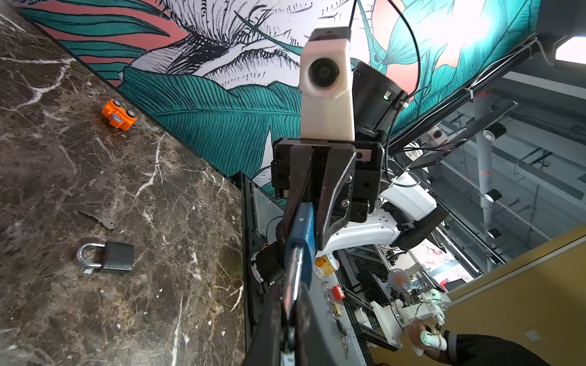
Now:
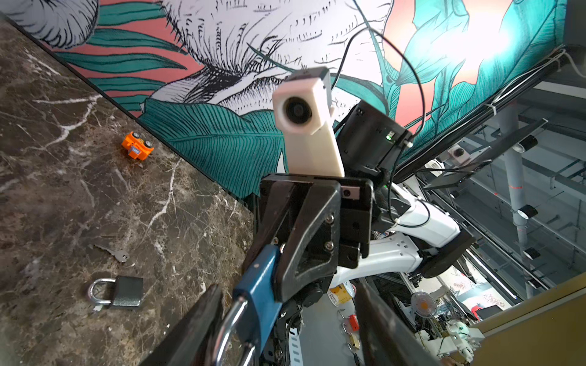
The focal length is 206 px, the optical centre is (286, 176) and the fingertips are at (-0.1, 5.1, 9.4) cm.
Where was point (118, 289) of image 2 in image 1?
[108, 254]
